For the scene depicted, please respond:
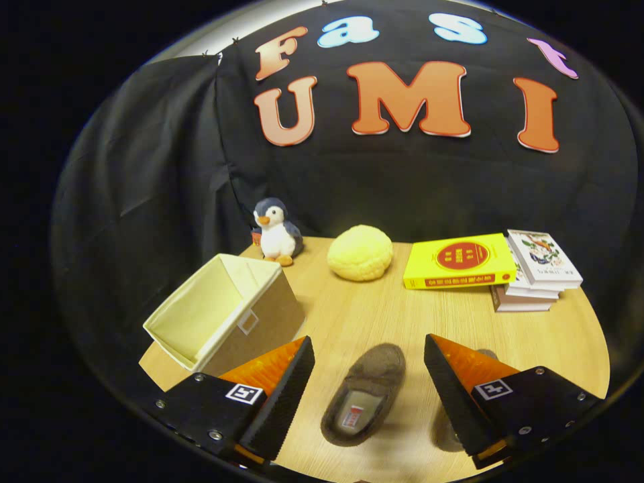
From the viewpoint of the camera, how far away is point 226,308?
1.605 ft

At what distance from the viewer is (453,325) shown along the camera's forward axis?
14.23 inches

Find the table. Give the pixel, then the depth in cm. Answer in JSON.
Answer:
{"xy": [362, 315], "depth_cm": 45.6}

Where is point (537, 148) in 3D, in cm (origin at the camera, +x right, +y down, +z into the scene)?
(58.2, -32.8, 33.7)

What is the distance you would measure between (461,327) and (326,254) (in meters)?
0.48

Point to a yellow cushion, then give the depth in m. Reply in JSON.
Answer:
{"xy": [360, 253], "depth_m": 0.515}

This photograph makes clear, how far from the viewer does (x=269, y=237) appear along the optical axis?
67.5cm

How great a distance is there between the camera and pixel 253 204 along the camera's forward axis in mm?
1060

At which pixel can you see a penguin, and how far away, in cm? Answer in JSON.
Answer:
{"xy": [276, 232], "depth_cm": 66.8}

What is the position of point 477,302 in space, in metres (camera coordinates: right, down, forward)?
(0.345, 0.161, 0.390)

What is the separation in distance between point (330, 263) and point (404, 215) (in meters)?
0.32

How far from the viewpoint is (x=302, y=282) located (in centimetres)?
61.2

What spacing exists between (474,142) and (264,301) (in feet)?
2.23

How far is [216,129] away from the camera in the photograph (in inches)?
34.18

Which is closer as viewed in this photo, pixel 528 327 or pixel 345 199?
pixel 528 327

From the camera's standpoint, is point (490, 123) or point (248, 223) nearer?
point (490, 123)

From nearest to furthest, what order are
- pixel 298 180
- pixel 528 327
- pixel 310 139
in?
1. pixel 528 327
2. pixel 310 139
3. pixel 298 180

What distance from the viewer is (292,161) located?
0.81 metres

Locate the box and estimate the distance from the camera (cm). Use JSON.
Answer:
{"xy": [225, 312], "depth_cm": 48.5}

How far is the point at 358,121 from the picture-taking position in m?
0.59

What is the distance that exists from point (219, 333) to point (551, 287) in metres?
0.64
